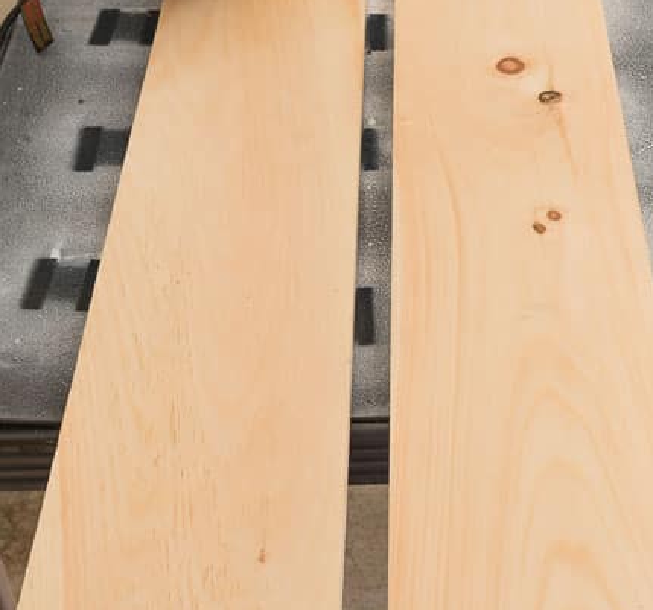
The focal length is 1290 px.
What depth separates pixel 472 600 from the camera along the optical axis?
753 mm

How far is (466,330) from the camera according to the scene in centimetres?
90

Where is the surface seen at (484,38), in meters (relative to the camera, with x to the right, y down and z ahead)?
(0.14, -0.24, 1.16)

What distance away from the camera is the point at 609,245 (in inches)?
37.5

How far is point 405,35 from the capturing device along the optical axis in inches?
46.0

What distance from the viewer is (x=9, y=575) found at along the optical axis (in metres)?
1.58

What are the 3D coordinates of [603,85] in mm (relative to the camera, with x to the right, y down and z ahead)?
(241, -191, 1098)

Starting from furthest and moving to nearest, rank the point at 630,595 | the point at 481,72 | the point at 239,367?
the point at 481,72
the point at 239,367
the point at 630,595

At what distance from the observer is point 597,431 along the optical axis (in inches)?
32.7

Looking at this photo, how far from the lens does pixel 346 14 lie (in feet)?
3.96

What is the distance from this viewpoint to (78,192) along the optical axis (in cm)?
112

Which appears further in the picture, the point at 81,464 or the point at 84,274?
the point at 84,274

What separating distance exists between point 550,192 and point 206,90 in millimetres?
327

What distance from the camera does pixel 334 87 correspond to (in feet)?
3.68

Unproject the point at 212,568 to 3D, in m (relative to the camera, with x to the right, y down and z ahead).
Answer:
(-0.07, 0.16, 0.79)

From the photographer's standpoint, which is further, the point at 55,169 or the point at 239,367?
the point at 55,169

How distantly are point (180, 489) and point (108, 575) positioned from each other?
0.07m

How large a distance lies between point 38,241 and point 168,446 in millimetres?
295

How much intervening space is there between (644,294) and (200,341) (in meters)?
0.32

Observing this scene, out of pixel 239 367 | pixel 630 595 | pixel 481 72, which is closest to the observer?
pixel 630 595

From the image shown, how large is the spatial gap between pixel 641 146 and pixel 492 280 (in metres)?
0.26

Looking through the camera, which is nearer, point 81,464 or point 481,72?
point 81,464

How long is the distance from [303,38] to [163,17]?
0.48 ft
